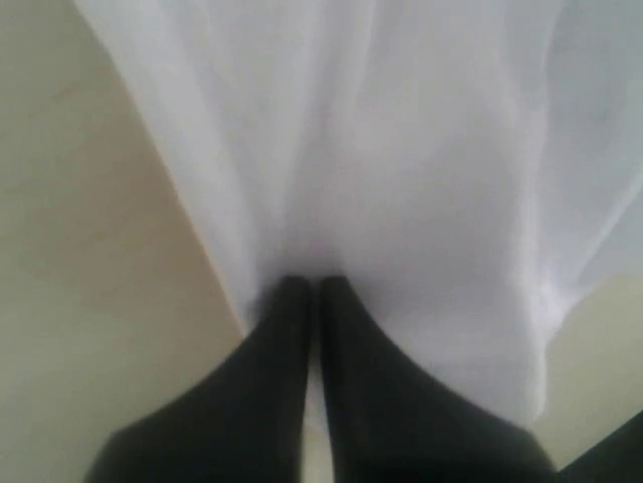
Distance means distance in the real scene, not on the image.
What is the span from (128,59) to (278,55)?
2.8 cm

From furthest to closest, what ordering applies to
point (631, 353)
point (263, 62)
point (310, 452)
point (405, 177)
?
1. point (631, 353)
2. point (310, 452)
3. point (405, 177)
4. point (263, 62)

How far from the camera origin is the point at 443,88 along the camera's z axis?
117 millimetres

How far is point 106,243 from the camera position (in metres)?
0.10

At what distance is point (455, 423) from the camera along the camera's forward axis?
0.224ft

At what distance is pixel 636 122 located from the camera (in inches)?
5.61

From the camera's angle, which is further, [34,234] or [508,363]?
[508,363]

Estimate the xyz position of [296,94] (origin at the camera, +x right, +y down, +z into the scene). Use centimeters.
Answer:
(-0.5, -2.6, 10.4)

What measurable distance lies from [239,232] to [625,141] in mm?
114

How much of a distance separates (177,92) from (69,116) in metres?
0.02

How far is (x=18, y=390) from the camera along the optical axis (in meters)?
0.11

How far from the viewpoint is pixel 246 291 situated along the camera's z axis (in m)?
0.12

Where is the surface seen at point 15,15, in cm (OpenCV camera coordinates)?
(-5.2, -3.5, 8.6)

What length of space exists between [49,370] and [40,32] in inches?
2.82

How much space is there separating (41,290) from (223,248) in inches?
1.50

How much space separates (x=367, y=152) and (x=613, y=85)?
0.07 metres

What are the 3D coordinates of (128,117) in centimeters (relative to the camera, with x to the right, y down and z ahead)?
(-3.8, -2.0, 9.8)

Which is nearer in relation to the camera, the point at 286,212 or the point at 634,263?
the point at 286,212

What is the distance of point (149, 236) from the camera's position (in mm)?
108

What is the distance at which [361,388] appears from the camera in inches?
3.08

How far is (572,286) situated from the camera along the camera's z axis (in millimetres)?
164

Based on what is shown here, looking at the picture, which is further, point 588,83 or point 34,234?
point 588,83

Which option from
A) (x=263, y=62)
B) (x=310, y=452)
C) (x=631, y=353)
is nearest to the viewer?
(x=263, y=62)
